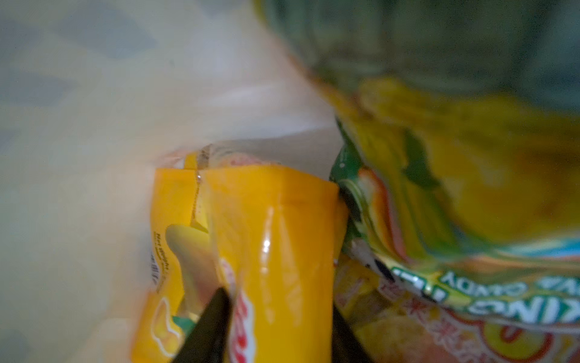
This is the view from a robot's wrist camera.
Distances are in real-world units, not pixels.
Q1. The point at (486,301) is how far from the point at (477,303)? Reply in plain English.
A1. Measured in 3D, the distance from the point at (477,303) to the point at (486,301) is 3 mm.

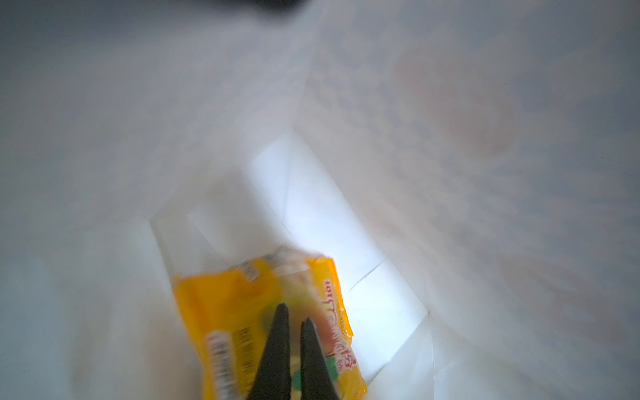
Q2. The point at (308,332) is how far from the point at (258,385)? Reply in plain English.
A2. Measured in 3D, the distance from the point at (258,385) to the point at (308,332) is 25 mm.

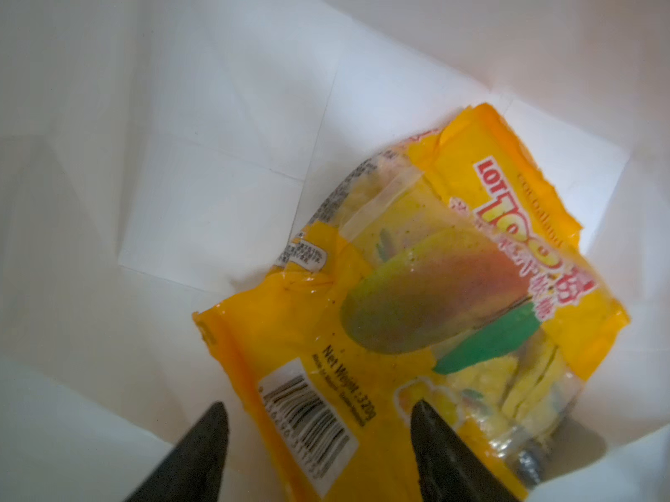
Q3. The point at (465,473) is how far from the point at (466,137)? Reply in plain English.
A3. Measured in 3D, the distance from the point at (466,137) to the point at (465,473) is 134 mm.

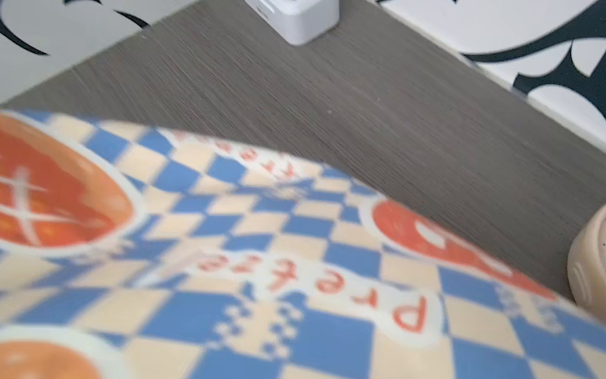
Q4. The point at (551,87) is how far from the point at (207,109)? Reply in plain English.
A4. Measured in 3D, the distance from the point at (207,109) to the point at (551,87) is 367 mm.

